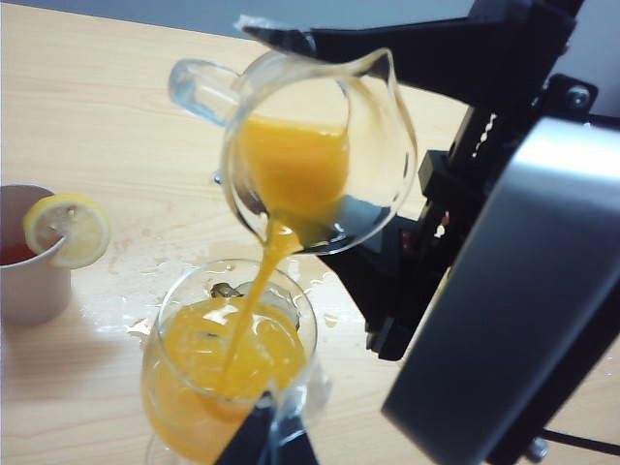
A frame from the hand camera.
How far is the lemon slice at (x=82, y=233) from the end of the gripper fingers? Answer: 264 millimetres
